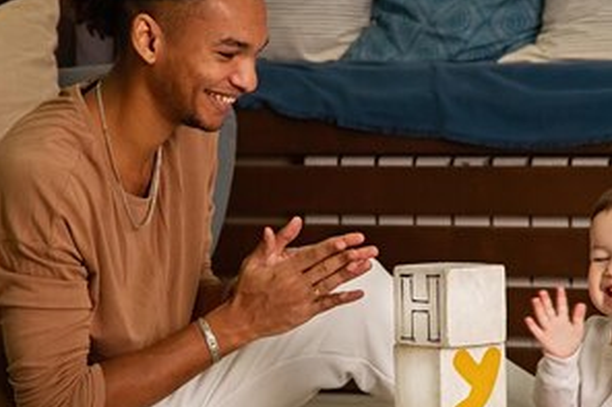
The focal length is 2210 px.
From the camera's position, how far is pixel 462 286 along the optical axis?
2.46 m

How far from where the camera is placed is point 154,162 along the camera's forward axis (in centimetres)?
273

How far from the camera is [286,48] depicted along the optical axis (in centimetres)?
440

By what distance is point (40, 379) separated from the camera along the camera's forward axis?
252 cm

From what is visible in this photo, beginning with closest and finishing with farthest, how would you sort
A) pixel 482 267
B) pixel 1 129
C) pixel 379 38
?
pixel 482 267 → pixel 1 129 → pixel 379 38

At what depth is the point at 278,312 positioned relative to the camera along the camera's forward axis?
8.54 ft

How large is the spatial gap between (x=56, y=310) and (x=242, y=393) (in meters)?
0.34

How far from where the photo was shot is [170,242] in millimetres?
2748

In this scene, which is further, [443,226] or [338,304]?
[443,226]

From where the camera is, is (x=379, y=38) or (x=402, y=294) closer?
(x=402, y=294)

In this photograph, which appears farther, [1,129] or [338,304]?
[1,129]

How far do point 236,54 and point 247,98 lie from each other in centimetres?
163

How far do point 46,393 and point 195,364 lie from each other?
0.62 feet

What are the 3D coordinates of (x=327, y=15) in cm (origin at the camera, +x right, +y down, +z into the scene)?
(4, -37, 439)

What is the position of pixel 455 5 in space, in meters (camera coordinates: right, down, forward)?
(0.29, -0.39, 4.33)

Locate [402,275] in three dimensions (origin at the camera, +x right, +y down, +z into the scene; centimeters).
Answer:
(11, 8, 249)

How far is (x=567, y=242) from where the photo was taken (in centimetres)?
400

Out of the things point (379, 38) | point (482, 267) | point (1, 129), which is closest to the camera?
point (482, 267)

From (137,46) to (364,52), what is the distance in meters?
1.74

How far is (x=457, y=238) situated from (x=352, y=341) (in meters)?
1.37

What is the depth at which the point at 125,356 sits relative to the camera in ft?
8.65

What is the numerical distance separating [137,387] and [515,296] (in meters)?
1.57

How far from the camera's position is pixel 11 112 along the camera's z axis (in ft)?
12.2
